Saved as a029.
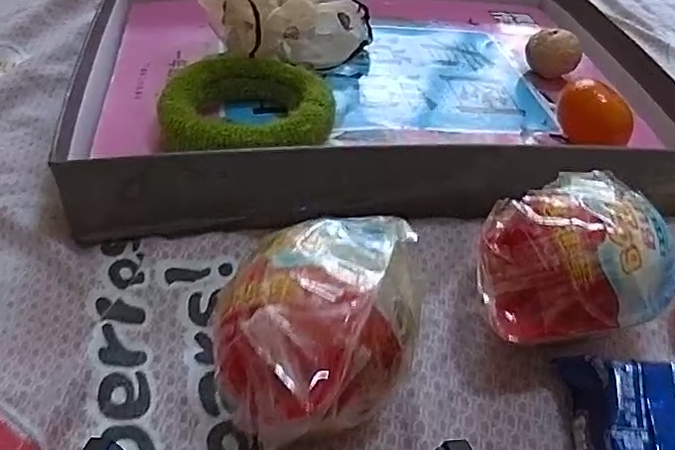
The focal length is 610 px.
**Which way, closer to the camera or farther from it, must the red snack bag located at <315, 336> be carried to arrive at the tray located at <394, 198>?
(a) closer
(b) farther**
(b)

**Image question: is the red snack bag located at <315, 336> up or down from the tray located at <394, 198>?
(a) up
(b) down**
(b)

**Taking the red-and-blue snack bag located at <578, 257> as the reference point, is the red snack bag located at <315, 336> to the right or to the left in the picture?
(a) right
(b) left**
(b)

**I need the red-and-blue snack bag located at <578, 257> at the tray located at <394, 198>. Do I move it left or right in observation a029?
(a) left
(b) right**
(a)

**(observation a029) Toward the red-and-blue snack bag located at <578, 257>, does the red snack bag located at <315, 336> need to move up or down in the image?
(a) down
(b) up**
(b)

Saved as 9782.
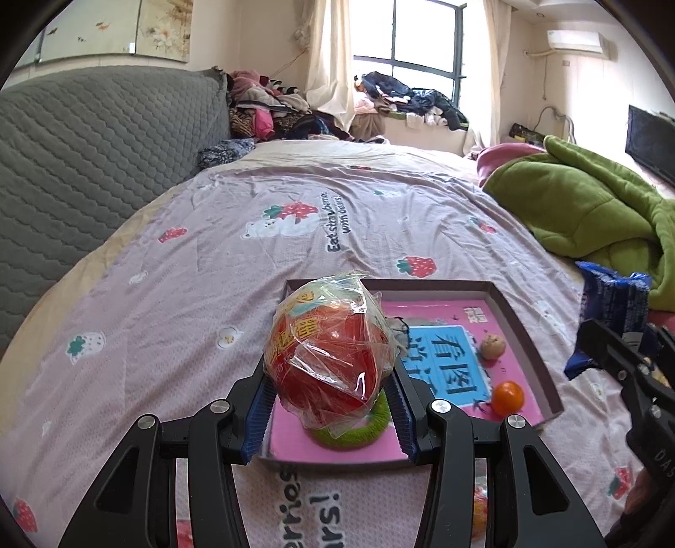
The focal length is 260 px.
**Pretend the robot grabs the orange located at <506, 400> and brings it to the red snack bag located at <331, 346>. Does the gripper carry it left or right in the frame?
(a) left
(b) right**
(a)

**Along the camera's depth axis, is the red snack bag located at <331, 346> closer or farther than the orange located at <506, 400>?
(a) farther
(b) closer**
(b)

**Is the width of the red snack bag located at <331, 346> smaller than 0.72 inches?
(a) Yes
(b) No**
(b)

